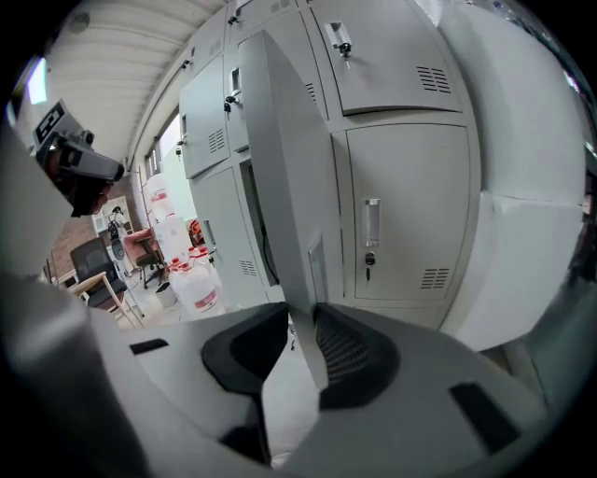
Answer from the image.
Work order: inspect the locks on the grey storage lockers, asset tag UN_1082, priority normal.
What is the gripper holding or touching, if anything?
The edge of an open locker door
The spot at pixel x=380, y=136 and the door at pixel x=285, y=186: distance, in inches?
10.6 inches
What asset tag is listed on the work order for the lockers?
The asset tag listed is UN_1082.
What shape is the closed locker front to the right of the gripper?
Roughly rectangular
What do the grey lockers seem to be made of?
They seem to be made of painted metal.
